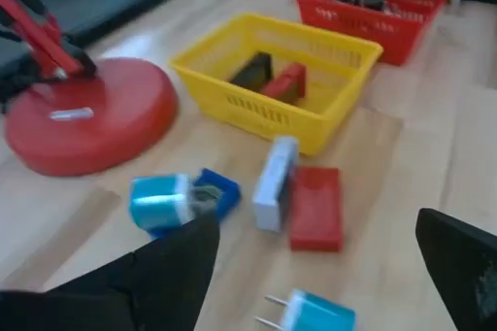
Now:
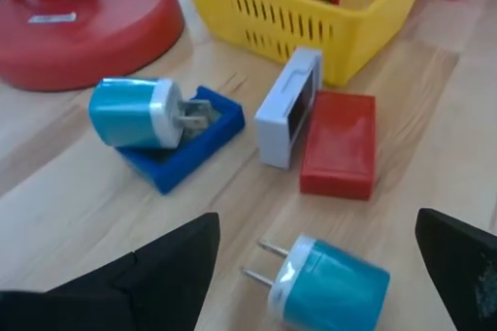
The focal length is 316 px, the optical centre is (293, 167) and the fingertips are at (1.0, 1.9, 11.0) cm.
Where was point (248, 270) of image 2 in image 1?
[259, 318]
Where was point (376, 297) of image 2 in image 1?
out of view
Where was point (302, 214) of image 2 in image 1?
[293, 267]
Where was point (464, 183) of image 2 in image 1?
[410, 234]
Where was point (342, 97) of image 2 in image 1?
[314, 170]
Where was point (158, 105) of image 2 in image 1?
[180, 197]
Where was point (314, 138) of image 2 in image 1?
[297, 208]
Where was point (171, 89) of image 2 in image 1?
[187, 183]
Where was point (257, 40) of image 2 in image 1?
[243, 121]
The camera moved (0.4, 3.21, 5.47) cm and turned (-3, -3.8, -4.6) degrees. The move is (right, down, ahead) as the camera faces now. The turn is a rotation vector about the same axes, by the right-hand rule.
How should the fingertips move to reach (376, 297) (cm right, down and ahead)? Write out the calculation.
Match in image 1: out of view, so can't triangulate
Depth by eye ~ 9.8 cm
Right of the camera = (x - centre x) * depth / focal length = (376 - 293) * 9.8 / 316 = 2.6 cm
Down from the camera = (y - centre y) * depth / focal length = (297 - 167) * 9.8 / 316 = 4.0 cm
From the fingertips = (right, down, depth) - fingertips = (2.6, 4.0, 9.8) - (1.0, 1.9, 11.0) = (1.6, 2.1, -1.2) cm
Between the fingers? maybe
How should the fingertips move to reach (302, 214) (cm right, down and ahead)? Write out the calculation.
Match in image 1: (293, 267)
Lens distortion: small
Corrected for the turn = (293, 267) rotated by (3, 3.8, 4.6) degrees = (307, 250)
Shift in y = 250 - 214 = 36 px
Pixels from centre = 250 - 167 = 83 px
Depth = (focal length * move down - pixels from centre * move ahead) / shift = (316 * 3.21 - 83 * 5.47) / 36 = (1014.36 - 454.01) / 36 = 560.35 / 36 = 15.6 cm
Right of the camera = (x - centre x) * depth / focal length = (302 - 293) * 15.6 / 316 = 0.4 cm
Down from the camera = (y - centre y) * depth / focal length = (214 - 167) * 15.6 / 316 = 2.3 cm
From the fingertips = (right, down, depth) - fingertips = (0.4, 2.3, 15.6) - (1.0, 1.9, 11.0) = (-0.6, 0.4, 4.6) cm
Between the fingers? no
